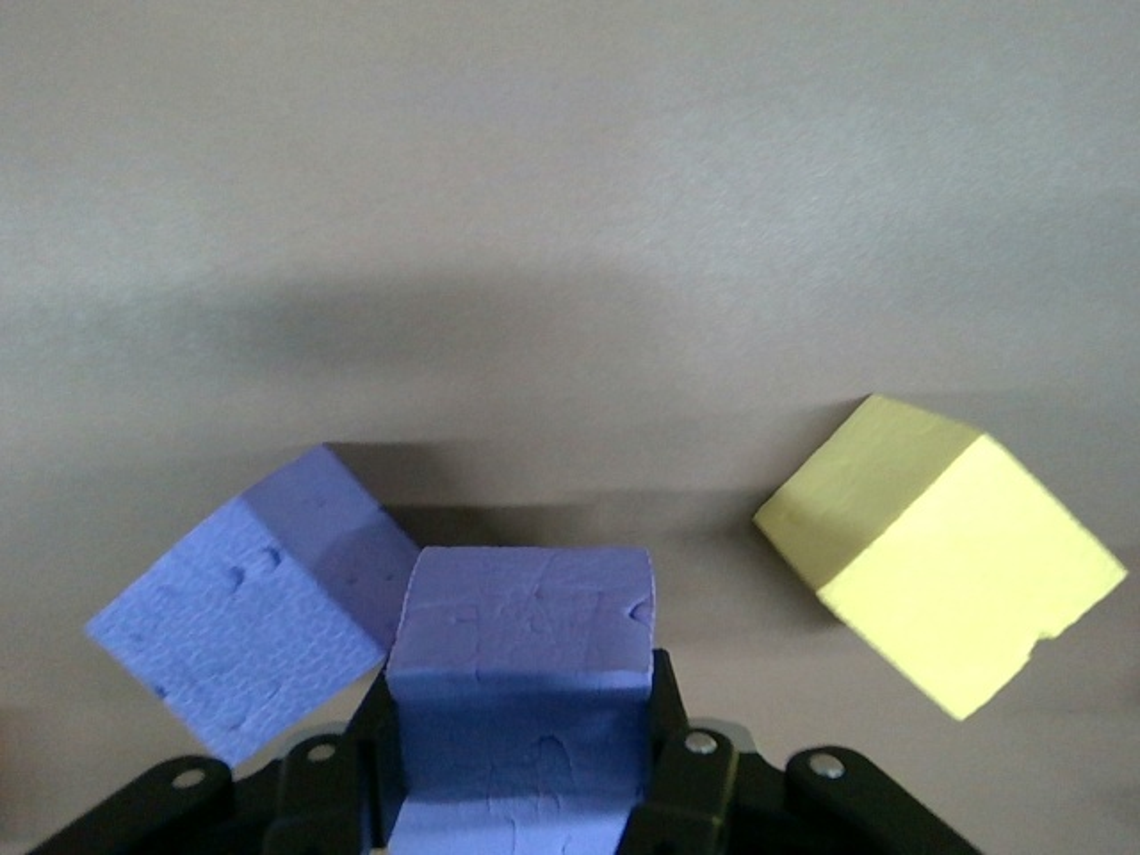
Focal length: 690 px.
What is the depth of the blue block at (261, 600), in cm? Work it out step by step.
Physical size ≈ 5.8 cm
Opposite edges: (197, 528), (340, 689)
Size in the image = √((340 − 197)² + (689 − 528)²) = 215 px
Distance = focal length × physical size / size in the image = 690 × 5.8 / 215 = 18.6 cm
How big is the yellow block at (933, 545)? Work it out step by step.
Physical size ≈ 8.0 cm
Opposite edges: (828, 440), (1033, 645)
Size in the image = √((1033 − 828)² + (645 − 440)²) = 290 px
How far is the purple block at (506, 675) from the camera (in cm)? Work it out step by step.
Physical size ≈ 5.1 cm
Opposite edges: (387, 674), (650, 677)
Size in the image = √((650 − 387)² + (677 − 674)²) = 263 px
Distance = focal length × physical size / size in the image = 690 × 5.1 / 263 = 13.4 cm
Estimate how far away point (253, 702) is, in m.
0.190
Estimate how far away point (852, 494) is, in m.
0.198
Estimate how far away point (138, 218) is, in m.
0.222
